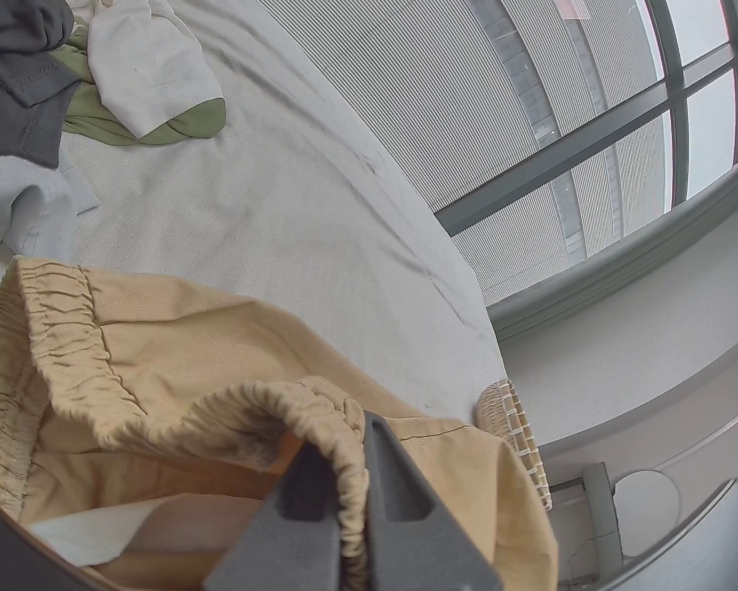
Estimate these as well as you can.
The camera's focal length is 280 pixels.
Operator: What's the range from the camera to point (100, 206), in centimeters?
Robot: 10.9 cm.
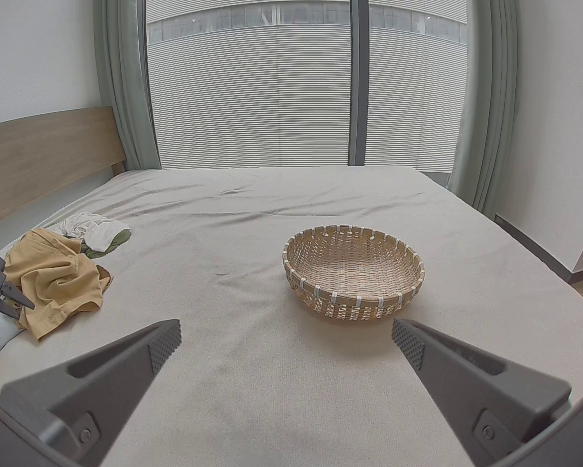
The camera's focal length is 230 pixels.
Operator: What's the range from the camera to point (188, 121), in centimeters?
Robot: 132.9 cm.
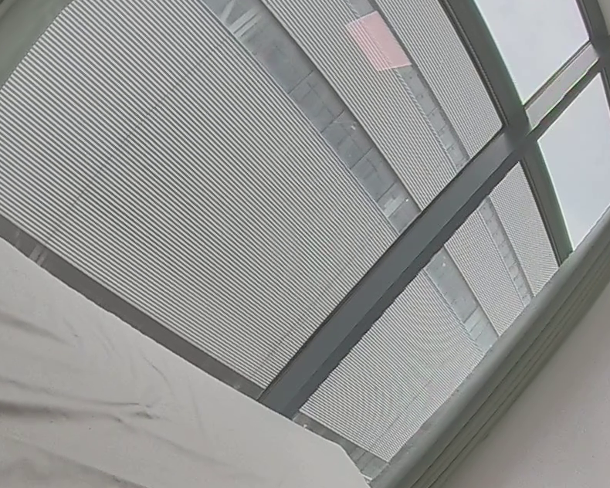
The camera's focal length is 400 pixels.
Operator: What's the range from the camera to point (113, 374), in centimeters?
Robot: 77.4 cm.
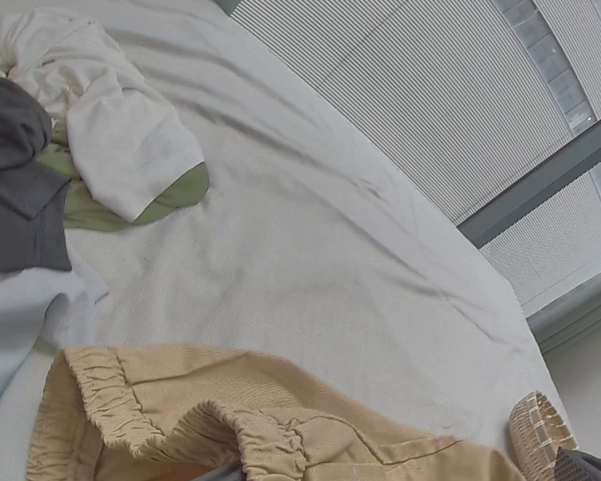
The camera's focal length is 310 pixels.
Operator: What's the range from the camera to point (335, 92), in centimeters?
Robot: 113.0 cm.
